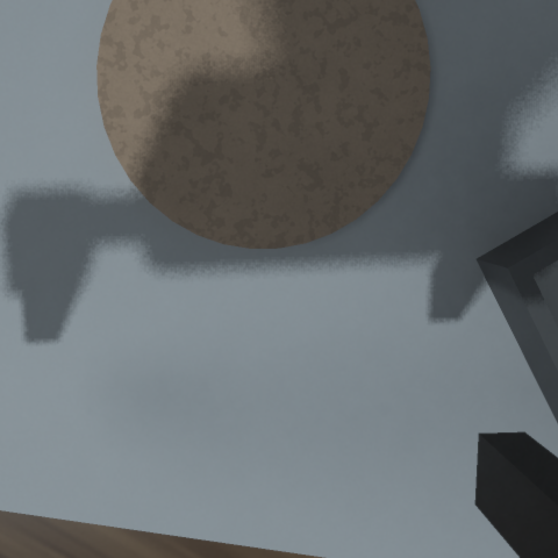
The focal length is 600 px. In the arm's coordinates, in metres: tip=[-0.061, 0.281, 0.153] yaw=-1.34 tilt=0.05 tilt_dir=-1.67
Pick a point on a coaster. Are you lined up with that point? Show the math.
Coaster: at (263, 109)
Spot straight below the gripper: (197, 371)
Gap right in the picture ≈ 0.020 m
Gap up in the picture ≈ 0.075 m
Picture right, in the arm's axes = (cos(yaw), sin(yaw)) = (cos(-1.34), sin(-1.34)) = (0.229, -0.973)
Picture up, in the arm's axes = (-sin(yaw), cos(yaw)) = (0.973, 0.229)
Move = gap right × picture right + gap up × picture up = 0.020 × (0.229, -0.973) + 0.075 × (0.973, 0.229) = (0.078, -0.002) m
New position = tip + move = (-0.061, 0.281) + (0.078, -0.002) = (0.017, 0.279) m
Length of the move = √(0.078² + (-0.002)²) = 0.078 m
Lined up (within 0.02 m)? 0.078 ≥ 0.02, so no
